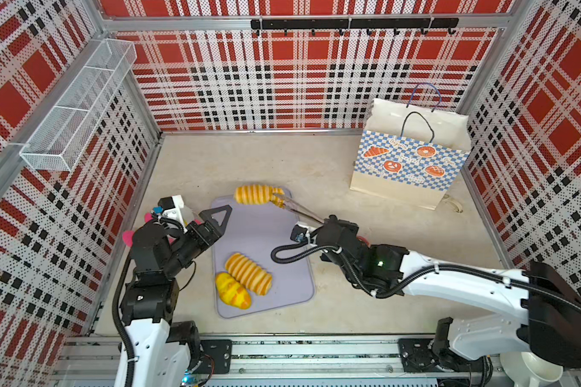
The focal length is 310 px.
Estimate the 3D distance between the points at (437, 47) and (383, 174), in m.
0.449
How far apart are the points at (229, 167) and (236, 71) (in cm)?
34.2
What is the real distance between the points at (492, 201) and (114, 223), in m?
1.231
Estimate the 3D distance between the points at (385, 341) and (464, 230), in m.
0.428
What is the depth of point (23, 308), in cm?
65.8
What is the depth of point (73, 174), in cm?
81.0
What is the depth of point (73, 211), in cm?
81.0
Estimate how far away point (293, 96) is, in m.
1.172
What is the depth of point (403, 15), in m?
0.912
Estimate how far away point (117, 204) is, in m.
1.015
